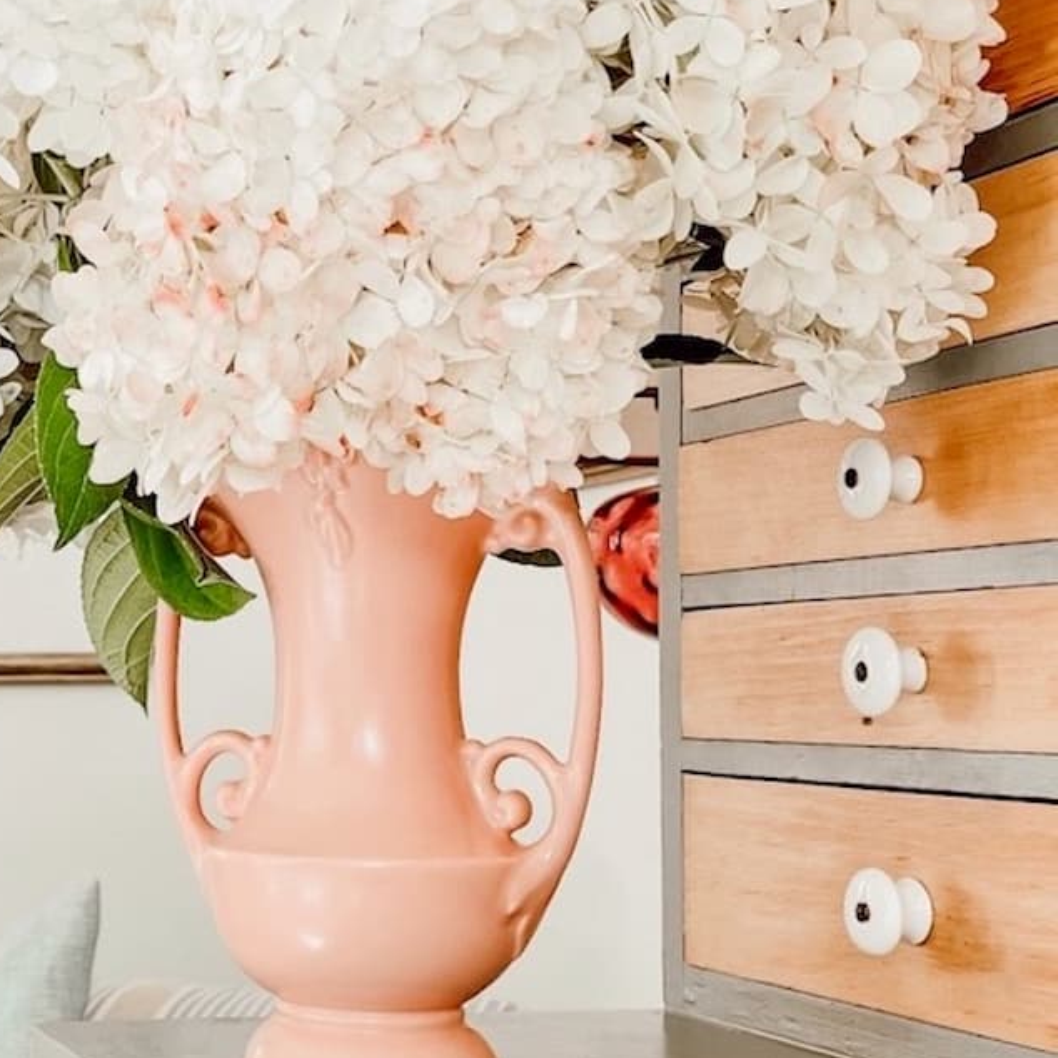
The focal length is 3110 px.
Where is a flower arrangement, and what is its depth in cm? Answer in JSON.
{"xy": [403, 122], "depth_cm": 106.9}
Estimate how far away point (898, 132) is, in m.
1.09
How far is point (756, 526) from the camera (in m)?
1.31
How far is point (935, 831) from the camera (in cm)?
118.9
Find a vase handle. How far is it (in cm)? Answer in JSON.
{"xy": [586, 721], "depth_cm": 119.6}
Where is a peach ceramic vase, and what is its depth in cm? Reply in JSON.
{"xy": [377, 788], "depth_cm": 119.6}
